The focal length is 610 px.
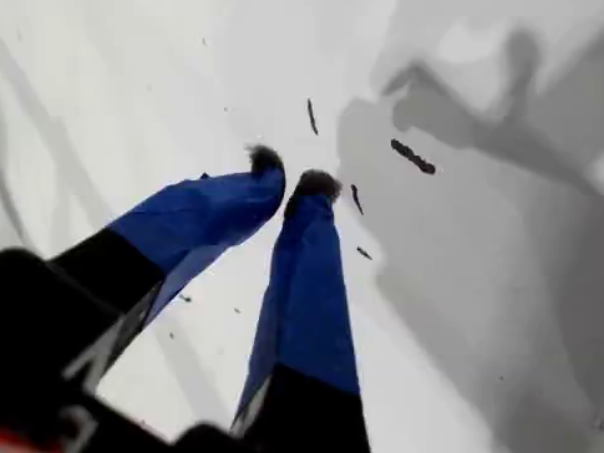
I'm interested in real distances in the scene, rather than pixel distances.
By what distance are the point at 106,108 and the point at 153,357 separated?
0.125 m

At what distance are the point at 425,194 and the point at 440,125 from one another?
0.020 m

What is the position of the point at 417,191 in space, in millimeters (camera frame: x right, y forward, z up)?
(33, 174, 10)

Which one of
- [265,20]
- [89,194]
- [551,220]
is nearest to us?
[551,220]

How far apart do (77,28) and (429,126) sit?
0.214m

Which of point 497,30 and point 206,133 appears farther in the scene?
point 206,133

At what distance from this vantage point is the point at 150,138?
27.1cm

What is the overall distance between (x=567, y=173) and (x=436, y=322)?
5.6 centimetres

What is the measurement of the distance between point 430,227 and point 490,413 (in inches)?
2.10

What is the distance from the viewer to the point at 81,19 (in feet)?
0.985

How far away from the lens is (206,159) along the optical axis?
0.244m

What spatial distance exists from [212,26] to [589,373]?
169mm

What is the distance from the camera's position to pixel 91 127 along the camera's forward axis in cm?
31.1

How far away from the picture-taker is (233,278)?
9.61 inches

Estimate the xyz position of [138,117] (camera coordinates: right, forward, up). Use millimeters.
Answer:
(-74, 276, 50)

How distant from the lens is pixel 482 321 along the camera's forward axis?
0.543 feet

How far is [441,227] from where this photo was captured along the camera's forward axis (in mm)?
170

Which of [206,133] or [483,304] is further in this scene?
[206,133]

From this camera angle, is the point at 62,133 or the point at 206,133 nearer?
the point at 206,133

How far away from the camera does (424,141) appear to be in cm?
16.9

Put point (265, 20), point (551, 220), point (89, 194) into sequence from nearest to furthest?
point (551, 220)
point (265, 20)
point (89, 194)

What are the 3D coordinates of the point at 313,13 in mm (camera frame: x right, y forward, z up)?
(3, 191, 66)

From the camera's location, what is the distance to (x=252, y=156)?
222 millimetres
